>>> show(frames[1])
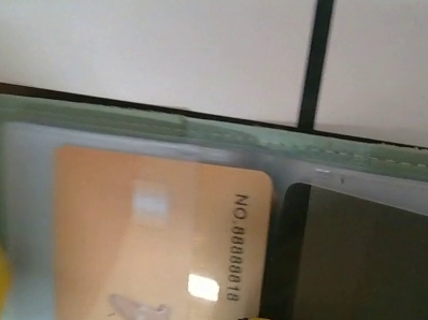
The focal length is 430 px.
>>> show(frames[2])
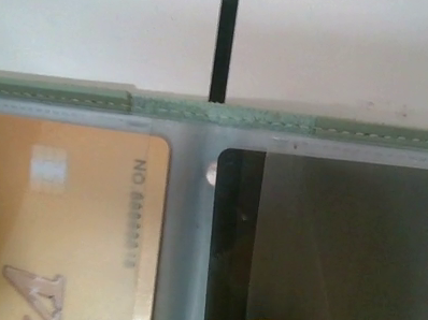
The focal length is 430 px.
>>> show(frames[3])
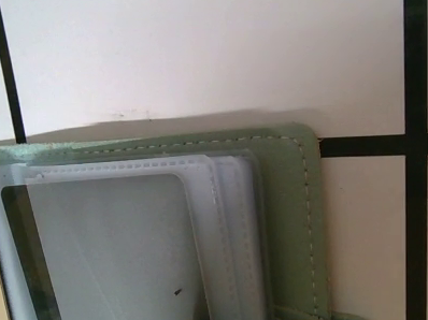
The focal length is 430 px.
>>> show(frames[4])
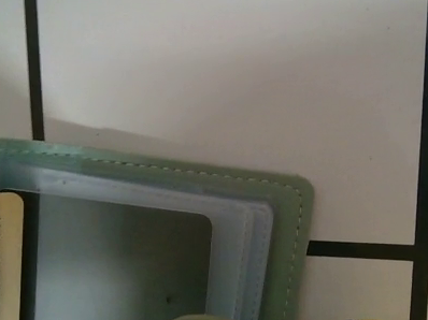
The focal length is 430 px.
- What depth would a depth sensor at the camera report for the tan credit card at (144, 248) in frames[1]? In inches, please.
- 4.1 inches
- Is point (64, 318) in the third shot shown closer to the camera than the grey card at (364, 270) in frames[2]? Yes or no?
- no
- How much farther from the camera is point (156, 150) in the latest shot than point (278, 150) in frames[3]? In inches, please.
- 0.9 inches
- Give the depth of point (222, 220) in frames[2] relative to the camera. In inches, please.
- 3.9 inches
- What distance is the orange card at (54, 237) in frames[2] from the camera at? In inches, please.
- 4.2 inches
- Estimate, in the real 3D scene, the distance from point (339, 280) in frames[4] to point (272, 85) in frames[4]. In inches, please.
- 2.0 inches
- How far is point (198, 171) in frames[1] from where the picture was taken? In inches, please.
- 3.8 inches
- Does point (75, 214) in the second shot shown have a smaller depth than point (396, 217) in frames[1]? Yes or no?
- no
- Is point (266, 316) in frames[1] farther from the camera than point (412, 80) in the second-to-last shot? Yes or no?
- yes
